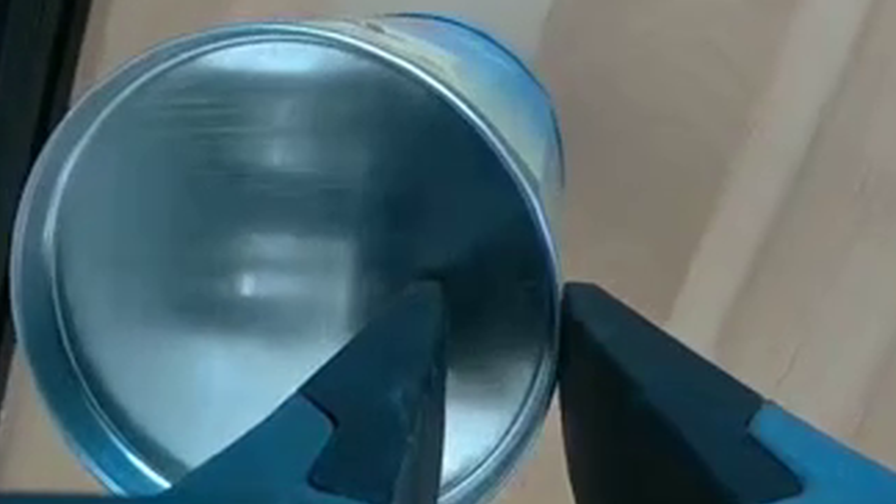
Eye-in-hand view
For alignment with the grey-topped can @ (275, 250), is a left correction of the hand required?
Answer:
Yes
